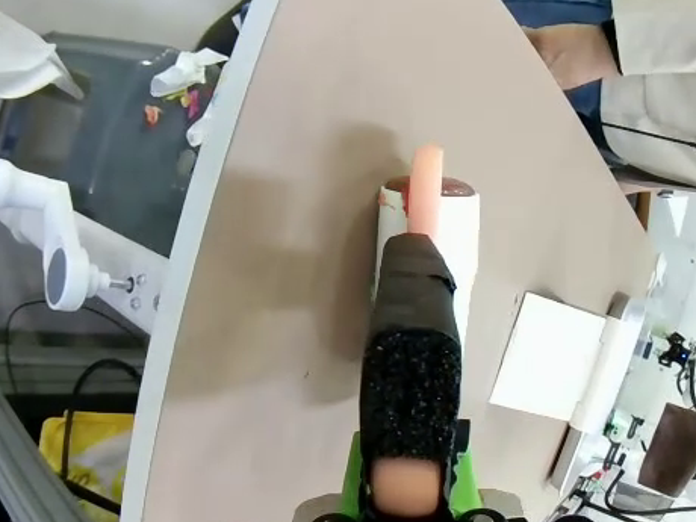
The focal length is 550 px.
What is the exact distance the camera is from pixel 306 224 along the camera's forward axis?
0.738 feet

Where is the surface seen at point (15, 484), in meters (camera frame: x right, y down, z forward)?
(-0.376, 0.246, 0.503)

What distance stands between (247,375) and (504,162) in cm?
23.0

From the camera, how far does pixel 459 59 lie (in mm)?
279

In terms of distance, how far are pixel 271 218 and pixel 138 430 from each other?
0.097m

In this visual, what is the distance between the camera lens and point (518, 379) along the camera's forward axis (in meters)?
0.457

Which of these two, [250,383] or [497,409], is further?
[497,409]

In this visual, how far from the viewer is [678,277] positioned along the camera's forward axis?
3.539m

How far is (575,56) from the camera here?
0.591 meters

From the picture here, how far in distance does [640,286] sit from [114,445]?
42.96 inches

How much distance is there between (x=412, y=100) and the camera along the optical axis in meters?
0.257

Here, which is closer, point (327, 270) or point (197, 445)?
point (197, 445)

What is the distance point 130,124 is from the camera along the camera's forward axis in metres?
0.650

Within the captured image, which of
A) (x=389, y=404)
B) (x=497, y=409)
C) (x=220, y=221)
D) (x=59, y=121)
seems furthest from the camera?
(x=59, y=121)

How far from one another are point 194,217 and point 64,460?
77.9 centimetres

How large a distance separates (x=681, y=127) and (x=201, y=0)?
3.162ft

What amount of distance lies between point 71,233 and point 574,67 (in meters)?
0.574

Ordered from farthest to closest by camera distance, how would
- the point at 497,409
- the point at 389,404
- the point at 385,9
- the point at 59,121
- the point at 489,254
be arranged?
the point at 59,121, the point at 497,409, the point at 489,254, the point at 385,9, the point at 389,404

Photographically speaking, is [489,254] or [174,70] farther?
[174,70]

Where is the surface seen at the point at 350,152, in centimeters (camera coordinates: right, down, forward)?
(0.1, -4.7, 23.3)

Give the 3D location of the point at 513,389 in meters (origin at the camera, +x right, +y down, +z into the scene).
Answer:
(0.145, 0.112, 0.458)

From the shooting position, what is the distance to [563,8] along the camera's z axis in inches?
23.86

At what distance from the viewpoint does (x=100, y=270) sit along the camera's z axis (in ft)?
1.185
